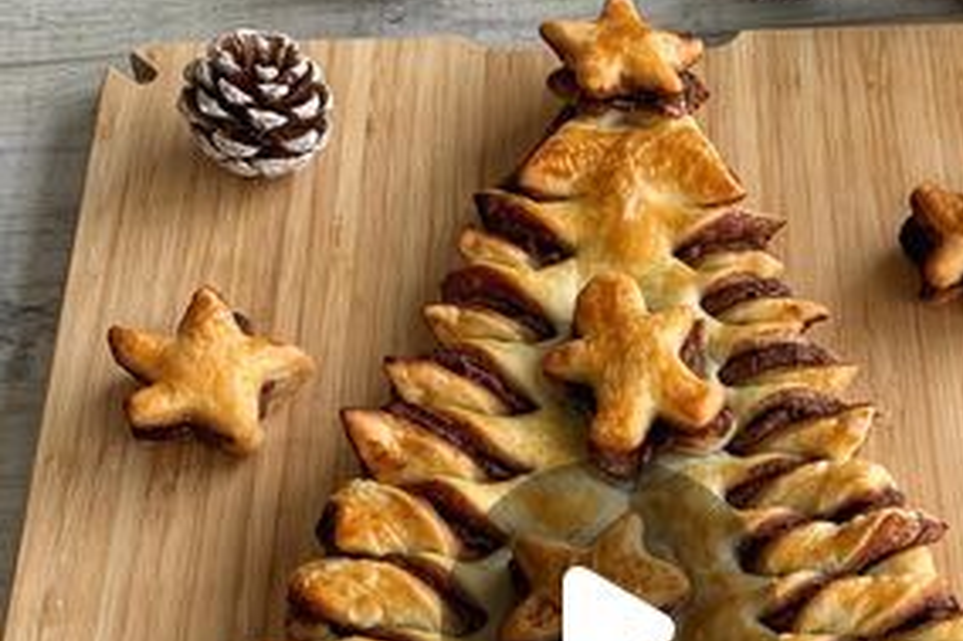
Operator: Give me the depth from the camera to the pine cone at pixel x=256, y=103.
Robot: It's 1041 millimetres away.
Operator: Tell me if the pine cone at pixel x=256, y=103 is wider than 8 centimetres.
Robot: No.
